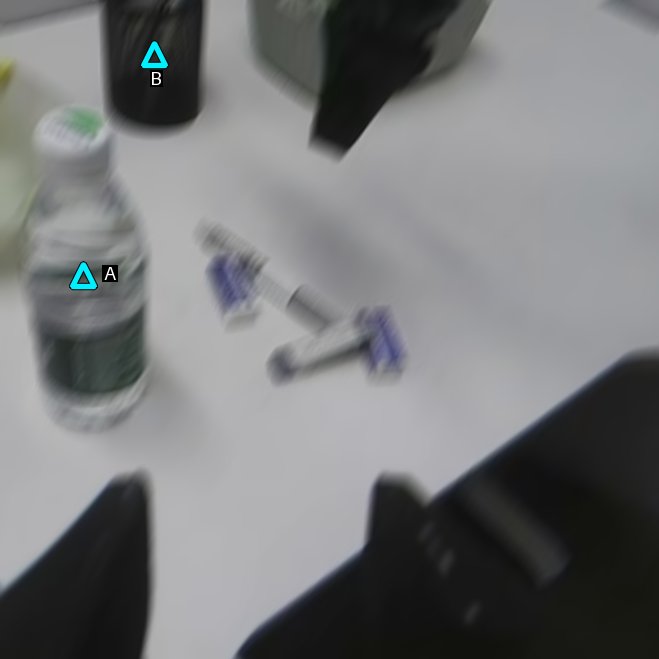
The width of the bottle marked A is 5.6 cm.
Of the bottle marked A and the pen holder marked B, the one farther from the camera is the pen holder.
